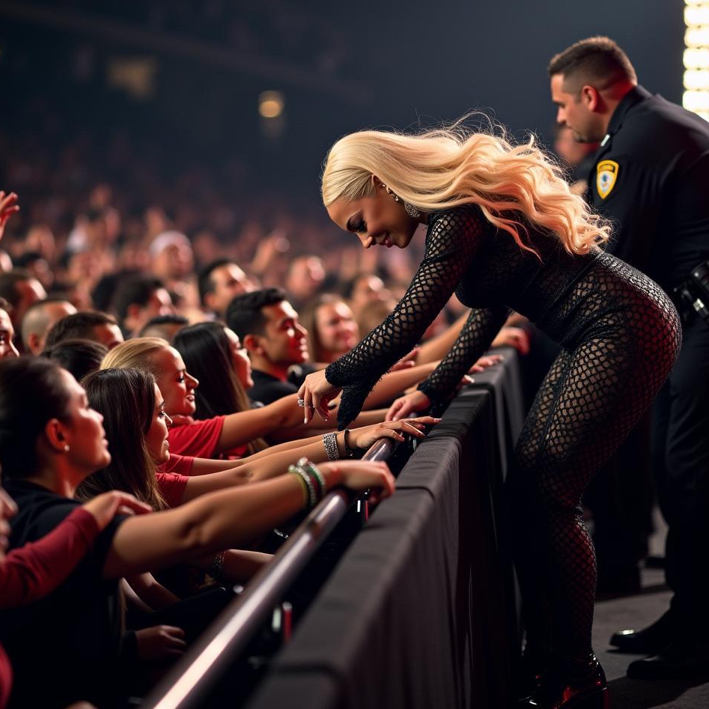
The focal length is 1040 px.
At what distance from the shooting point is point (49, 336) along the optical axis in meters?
3.83

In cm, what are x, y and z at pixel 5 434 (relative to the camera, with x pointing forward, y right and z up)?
(190, -64, -15)

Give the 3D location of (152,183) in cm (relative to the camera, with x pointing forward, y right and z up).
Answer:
(1532, -299, 252)

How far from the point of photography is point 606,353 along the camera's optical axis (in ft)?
8.23

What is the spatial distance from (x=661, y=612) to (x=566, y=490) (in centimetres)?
150

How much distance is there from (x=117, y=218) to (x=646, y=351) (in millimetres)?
10977

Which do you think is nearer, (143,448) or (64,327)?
(143,448)

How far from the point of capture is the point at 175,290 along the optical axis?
747cm

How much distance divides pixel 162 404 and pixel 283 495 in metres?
0.75

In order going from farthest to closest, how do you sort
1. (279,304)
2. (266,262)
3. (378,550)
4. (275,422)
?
(266,262), (279,304), (275,422), (378,550)

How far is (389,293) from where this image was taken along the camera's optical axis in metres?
7.25

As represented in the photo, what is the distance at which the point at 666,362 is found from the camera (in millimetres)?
2572

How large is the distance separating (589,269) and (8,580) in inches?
61.8

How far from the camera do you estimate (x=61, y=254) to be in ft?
35.7

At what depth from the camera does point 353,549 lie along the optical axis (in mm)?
1541

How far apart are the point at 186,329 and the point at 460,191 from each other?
58.3 inches

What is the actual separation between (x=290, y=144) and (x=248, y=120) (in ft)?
2.65

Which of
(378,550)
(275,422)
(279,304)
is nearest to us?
(378,550)

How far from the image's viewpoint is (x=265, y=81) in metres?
17.0

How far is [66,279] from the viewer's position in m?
7.87

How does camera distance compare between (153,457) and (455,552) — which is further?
(153,457)

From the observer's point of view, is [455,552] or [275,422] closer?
[455,552]

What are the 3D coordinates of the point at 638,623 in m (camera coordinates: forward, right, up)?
(3.69, 1.00, -0.95)
